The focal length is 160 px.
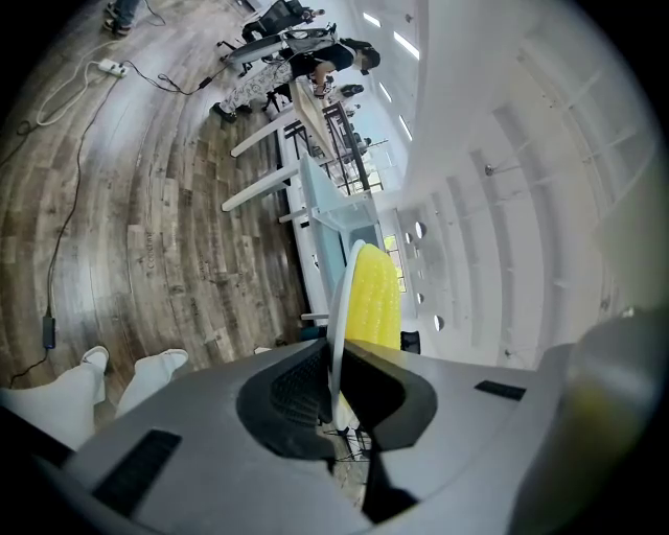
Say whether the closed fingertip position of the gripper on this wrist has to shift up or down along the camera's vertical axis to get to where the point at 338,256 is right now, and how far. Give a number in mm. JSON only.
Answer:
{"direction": "up", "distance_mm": 105}

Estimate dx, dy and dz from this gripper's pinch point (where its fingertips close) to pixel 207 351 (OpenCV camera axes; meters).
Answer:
(-0.765, 0.464, 0.619)

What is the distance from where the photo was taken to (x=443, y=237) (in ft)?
17.821

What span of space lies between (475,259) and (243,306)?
5.784m

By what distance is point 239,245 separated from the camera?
1138 millimetres

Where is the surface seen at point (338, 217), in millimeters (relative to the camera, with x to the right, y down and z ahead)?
(20, -214, 689)

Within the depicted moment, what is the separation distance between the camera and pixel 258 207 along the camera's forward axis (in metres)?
1.401

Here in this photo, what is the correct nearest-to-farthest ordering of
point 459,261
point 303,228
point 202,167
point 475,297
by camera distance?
point 202,167 < point 303,228 < point 475,297 < point 459,261

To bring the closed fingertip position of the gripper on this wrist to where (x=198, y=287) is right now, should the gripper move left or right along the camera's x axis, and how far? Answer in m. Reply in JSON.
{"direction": "left", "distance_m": 0.823}

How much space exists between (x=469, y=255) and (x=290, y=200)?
532.5 cm

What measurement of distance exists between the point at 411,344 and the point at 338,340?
1.572m

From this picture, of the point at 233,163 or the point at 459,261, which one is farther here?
the point at 459,261

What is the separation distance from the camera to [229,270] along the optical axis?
3.329 ft

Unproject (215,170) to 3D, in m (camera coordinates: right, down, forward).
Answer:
(-0.928, -0.749, 0.962)

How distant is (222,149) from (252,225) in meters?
0.741

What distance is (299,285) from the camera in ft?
6.030

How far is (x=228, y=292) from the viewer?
3.202 ft

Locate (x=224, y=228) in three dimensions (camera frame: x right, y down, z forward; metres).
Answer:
(-0.811, -0.277, 1.019)

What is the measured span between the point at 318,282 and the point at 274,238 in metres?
0.807

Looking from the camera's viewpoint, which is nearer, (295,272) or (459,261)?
(295,272)

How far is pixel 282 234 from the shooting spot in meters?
1.712

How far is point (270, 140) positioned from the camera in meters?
1.691

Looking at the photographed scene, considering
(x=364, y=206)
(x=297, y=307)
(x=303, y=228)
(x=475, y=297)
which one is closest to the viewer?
(x=364, y=206)

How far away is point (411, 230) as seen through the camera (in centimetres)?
613.2

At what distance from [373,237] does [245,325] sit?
110.4 cm

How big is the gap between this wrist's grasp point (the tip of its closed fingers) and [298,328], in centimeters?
169.6

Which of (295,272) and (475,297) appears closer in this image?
(295,272)
